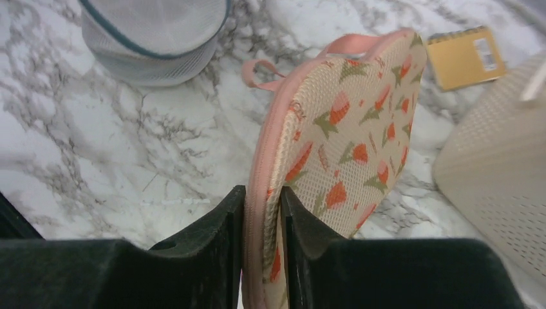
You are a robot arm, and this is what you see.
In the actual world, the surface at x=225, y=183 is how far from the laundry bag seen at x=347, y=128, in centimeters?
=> 21.1 cm
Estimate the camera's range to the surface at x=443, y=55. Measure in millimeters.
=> 405 mm
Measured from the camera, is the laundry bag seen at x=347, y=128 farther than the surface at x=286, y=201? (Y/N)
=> Y
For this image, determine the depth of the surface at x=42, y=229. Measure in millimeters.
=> 345 mm
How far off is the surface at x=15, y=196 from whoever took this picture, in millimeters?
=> 351 mm
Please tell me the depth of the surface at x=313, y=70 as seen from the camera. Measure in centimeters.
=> 15.7 cm
